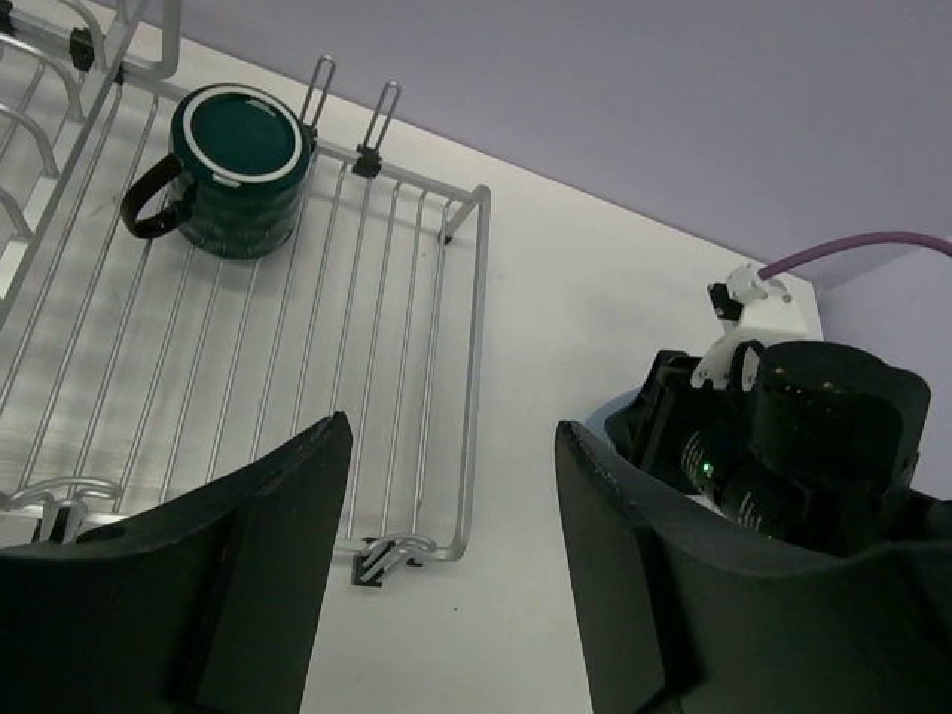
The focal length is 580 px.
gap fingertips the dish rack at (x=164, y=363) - 34.5 cm.
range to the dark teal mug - 34.6 cm.
